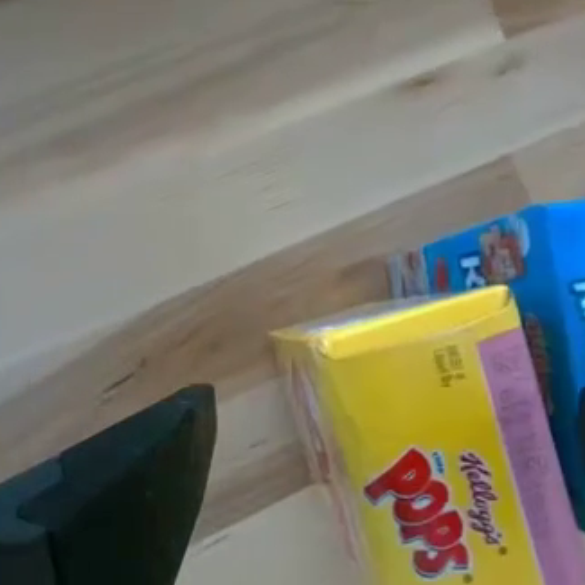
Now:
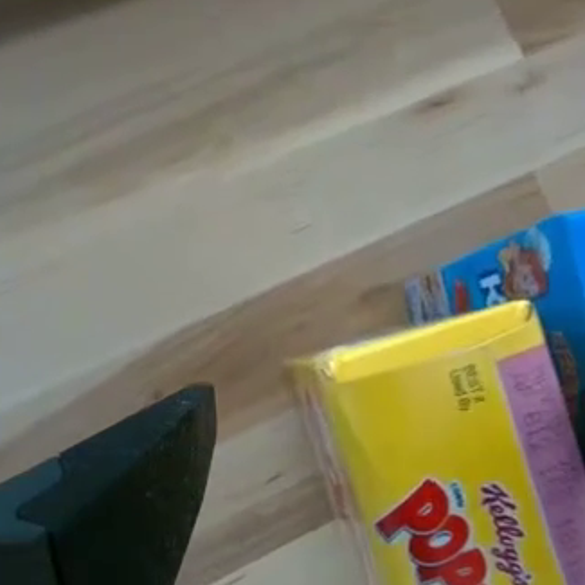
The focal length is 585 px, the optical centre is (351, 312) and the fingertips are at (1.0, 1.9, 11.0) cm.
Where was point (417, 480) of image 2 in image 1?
[402, 449]
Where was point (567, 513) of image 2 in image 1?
[536, 479]
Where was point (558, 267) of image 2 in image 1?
[535, 253]
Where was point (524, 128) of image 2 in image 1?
[504, 111]
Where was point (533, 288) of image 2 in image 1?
[511, 272]
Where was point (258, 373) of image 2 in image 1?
[241, 344]
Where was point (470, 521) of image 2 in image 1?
[449, 485]
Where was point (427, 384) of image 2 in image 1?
[412, 362]
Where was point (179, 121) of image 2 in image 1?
[163, 94]
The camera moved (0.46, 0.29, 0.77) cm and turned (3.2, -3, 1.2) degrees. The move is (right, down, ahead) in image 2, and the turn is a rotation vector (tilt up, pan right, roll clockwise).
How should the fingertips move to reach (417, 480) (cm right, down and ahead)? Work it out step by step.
Match in image 1: (402, 449)
Lens distortion: small
With the camera's turn undone = (402, 449) rotated by (-3.2, 3, -1.2) degrees = (437, 483)
Disparity in x = 437 − 417 = 20 px
Pixels from centre = 437 − 351 = 86 px
Depth = (focal length × move right − pixels from centre × move ahead) ÷ disparity = (585 × 0.46 − 86 × 0.77) ÷ 20 = (269.1 − 66.22) ÷ 20 = 202.88 ÷ 20 = 10.1 cm
Right of the camera = (x − centre x) × depth ÷ focal length = (417 − 351) × 10.1 ÷ 585 = 1.1 cm
Down from the camera = (y − centre y) × depth ÷ focal length = (480 − 312) × 10.1 ÷ 585 = 2.9 cm
Offset = (right, down, depth) − fingertips = (1.1, 2.9, 10.1) − (1.0, 1.9, 11.0) = (0.1, 1.0, -0.9) cm
Would the fingertips close on that exact spot? yes
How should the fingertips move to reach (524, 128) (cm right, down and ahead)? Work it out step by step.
Match in image 1: (504, 111)
Lens distortion: small
With the camera's turn undone = (504, 111) rotated by (-3.2, 3, -1.2) degrees = (530, 141)
Disparity in y = 141 − 128 = 13 px
Pixels from centre = 141 − 312 = -171 px
Depth = (focal length × move down − pixels from centre × move ahead) ÷ disparity = (585 × 0.29 − (-171) × 0.77) ÷ 13 = (169.65 − (-131.67)) ÷ 13 = 301.32 ÷ 13 = 23.2 cm
Right of the camera = (x − centre x) × depth ÷ focal length = (524 − 351) × 23.2 ÷ 585 = 6.9 cm
Down from the camera = (y − centre y) × depth ÷ focal length = (128 − 312) × 23.2 ÷ 585 = -7.3 cm
Offset = (right, down, depth) − fingertips = (6.9, -7.3, 23.2) − (1.0, 1.9, 11.0) = (5.9, -9.2, 12.2) cm
Would the fingertips close on that exact spot? no
